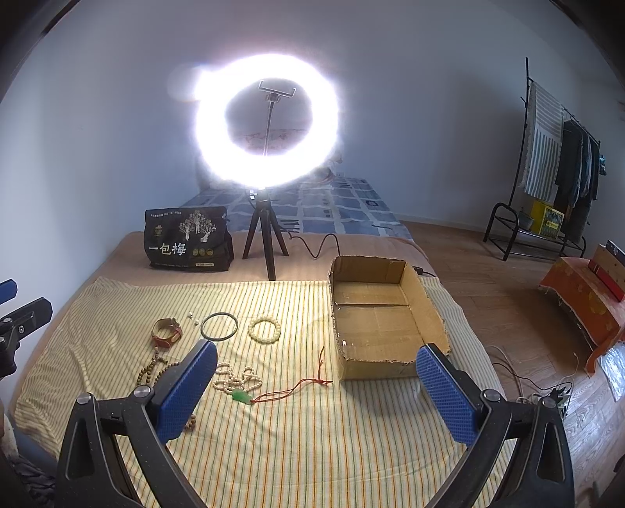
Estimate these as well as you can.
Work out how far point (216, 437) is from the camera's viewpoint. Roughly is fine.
About 24 centimeters.
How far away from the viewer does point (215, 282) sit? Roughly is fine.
About 51 centimeters.
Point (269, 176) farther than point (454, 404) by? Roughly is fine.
About 39 centimeters.
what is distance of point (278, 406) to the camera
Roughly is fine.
About 29 centimeters.
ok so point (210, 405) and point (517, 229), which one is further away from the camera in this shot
Point (517, 229).
